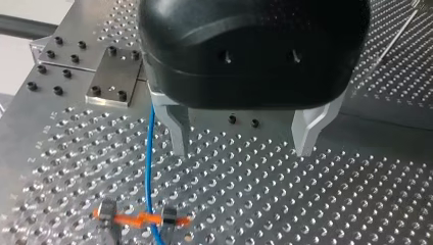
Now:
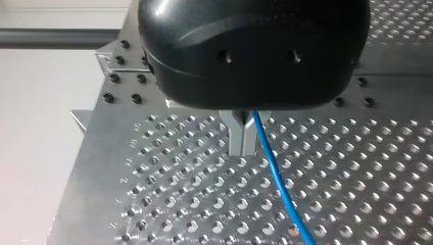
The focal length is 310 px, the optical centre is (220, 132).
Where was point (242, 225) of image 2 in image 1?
[129, 207]
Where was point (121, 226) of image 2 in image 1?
[20, 197]
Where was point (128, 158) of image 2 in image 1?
[39, 142]
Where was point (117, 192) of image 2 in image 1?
[23, 170]
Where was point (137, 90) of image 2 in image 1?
[60, 83]
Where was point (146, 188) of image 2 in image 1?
[50, 169]
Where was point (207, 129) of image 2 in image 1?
[118, 126]
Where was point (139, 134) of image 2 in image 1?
[54, 122]
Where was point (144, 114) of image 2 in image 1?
[62, 105]
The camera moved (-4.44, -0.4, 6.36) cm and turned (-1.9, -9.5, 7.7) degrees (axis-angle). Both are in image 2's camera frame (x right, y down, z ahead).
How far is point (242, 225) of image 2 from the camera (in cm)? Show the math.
In image 1: (129, 207)
Lens distortion: small
With the camera's turn undone = (129, 207) rotated by (1.9, 9.5, -7.7) degrees = (193, 202)
Parallax in x = 193 - 242 = -49 px
Pixels from centre = 193 - 220 = -27 px
Depth = (focal length · move right - pixels from centre · move ahead) / parallax = (310 · (-4.44) - (-27) · 6.36) / (-49) = (-1376.4 - (-171.72)) / (-49) = -1204.68 / (-49) = 24.6 cm
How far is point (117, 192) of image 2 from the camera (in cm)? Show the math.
In image 1: (23, 170)
Lens distortion: small
With the camera's turn undone = (23, 170) rotated by (1.9, 9.5, -7.7) degrees = (95, 177)
Parallax in x = 95 - 117 = -22 px
Pixels from centre = 95 - 220 = -125 px
Depth = (focal length · move right - pixels from centre · move ahead) / parallax = (310 · (-4.44) - (-125) · 6.36) / (-22) = (-1376.4 - (-795)) / (-22) = -581.4 / (-22) = 26.4 cm
